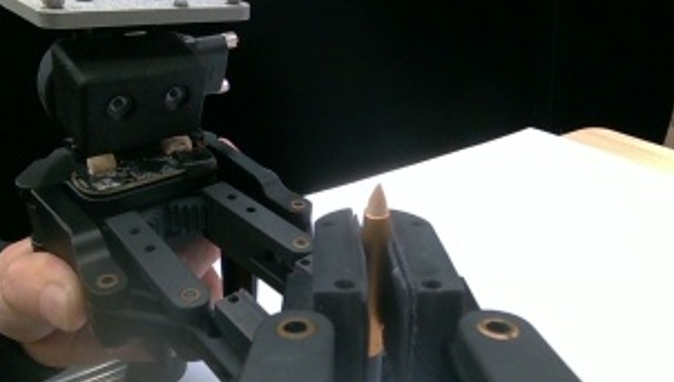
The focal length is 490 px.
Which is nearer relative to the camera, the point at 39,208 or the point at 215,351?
the point at 215,351

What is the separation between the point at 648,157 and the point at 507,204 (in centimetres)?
21.2

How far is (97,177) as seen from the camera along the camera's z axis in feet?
0.514

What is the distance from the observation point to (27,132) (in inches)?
32.88

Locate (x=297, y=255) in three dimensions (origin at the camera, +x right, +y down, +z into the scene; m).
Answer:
(-0.012, 0.021, 0.152)

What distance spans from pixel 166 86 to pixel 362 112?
0.851m

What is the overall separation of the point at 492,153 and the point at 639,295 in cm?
27.9

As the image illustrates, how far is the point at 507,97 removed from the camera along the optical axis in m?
1.106

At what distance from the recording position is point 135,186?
158 millimetres

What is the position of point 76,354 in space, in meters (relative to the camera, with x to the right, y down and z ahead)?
(-0.114, 0.072, 0.205)

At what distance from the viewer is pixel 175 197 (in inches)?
6.69

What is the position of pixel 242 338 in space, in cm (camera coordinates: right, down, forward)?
(-2.4, 3.7, 11.9)

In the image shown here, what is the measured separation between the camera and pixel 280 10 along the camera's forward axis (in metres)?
0.889

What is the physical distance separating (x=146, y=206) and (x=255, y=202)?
0.121ft

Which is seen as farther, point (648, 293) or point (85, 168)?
point (648, 293)

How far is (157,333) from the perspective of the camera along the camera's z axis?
12.5 cm

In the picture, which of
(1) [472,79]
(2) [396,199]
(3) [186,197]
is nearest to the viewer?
(3) [186,197]

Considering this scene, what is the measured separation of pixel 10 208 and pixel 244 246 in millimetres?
896

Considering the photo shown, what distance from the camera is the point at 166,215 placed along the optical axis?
16.7 cm

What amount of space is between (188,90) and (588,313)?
298mm

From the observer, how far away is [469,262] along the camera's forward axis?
39.7 cm

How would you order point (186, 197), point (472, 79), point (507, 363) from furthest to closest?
point (472, 79), point (186, 197), point (507, 363)

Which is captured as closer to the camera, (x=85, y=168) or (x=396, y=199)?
(x=85, y=168)
